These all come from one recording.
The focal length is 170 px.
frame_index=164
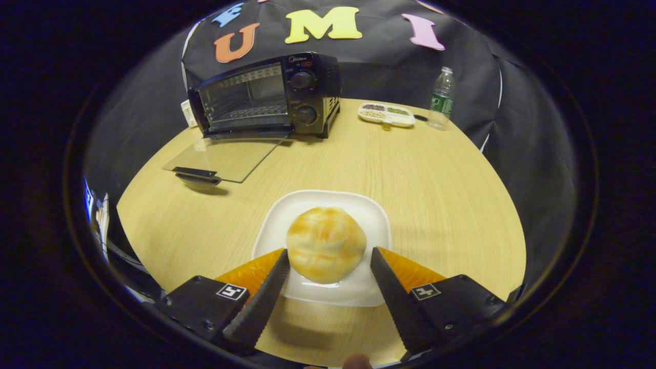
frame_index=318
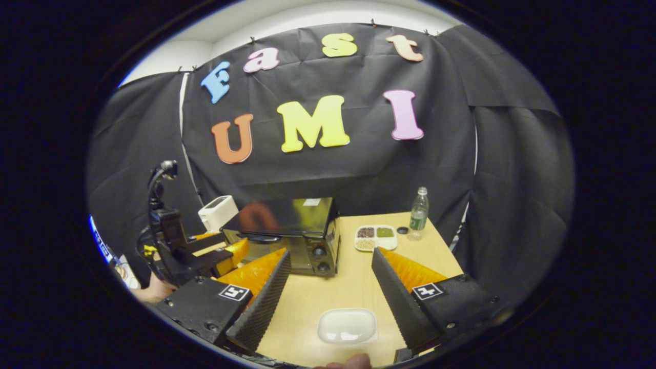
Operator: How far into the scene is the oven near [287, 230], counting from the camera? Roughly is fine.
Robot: 16 inches.
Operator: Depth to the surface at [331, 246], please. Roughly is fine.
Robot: 16 inches.
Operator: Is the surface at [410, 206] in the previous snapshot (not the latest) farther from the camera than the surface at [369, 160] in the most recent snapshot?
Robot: No.
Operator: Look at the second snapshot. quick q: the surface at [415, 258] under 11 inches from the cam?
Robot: No.
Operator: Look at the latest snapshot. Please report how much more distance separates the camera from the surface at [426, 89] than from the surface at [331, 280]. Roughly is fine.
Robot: 8 inches.
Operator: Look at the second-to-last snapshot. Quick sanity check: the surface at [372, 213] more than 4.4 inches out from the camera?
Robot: Yes.
